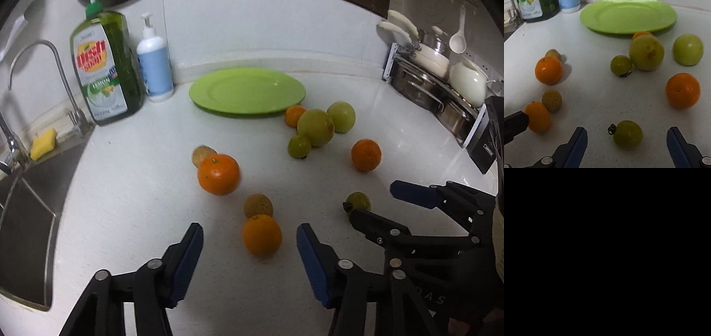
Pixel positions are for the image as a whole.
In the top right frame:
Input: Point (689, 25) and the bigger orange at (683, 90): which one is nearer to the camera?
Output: The bigger orange at (683, 90)
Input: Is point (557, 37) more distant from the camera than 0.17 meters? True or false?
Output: True
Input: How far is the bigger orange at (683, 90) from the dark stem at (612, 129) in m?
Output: 0.084 meters
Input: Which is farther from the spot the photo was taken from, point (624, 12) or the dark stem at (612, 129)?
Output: Point (624, 12)
